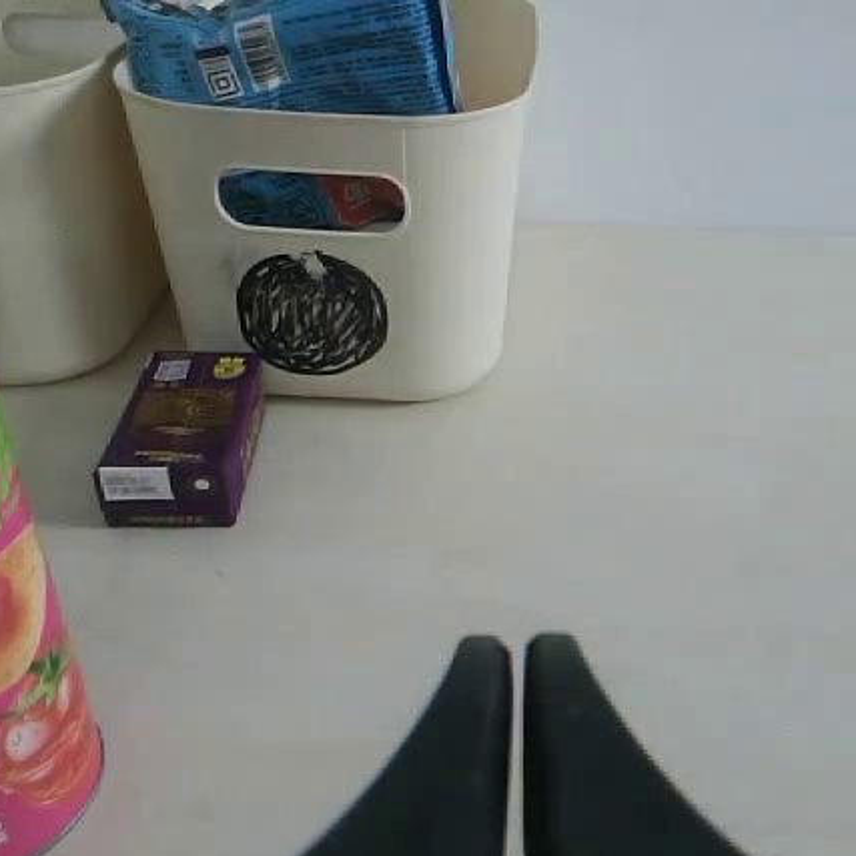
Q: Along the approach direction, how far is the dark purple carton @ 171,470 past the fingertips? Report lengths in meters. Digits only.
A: 0.254
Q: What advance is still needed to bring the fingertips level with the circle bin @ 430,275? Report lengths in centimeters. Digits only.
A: 32.8
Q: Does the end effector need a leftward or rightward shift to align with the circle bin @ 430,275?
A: left
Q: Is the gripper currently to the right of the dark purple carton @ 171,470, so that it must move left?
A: yes
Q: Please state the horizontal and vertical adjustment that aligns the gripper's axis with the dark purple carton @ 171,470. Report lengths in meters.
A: left 0.135, then down 0.073
